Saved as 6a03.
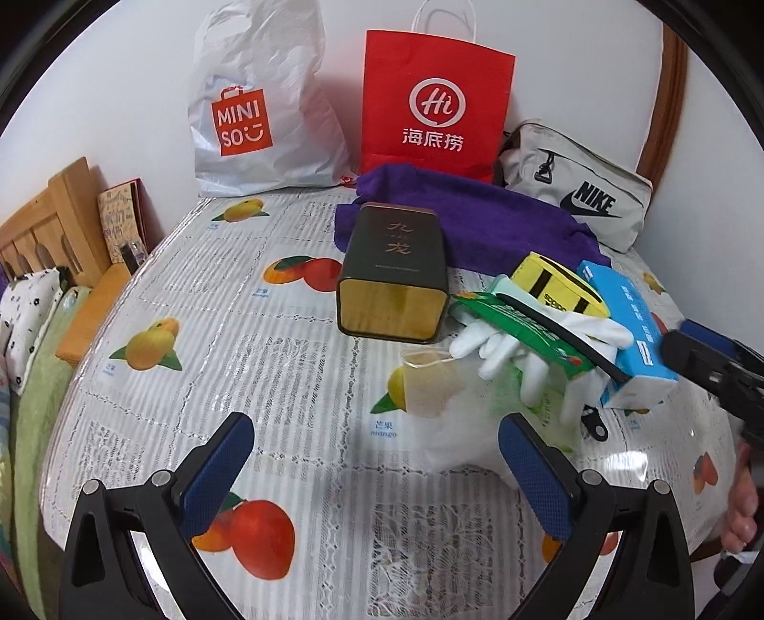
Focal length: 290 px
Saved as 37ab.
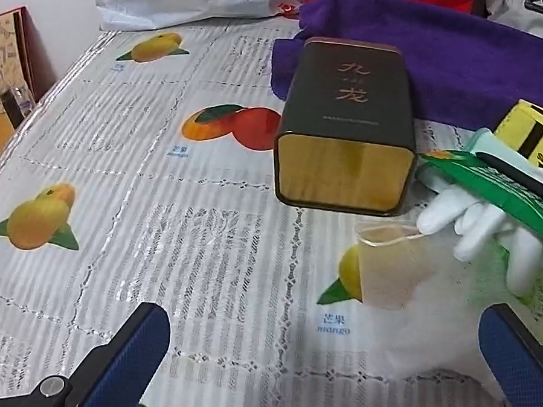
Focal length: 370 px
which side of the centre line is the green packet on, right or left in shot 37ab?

Right.

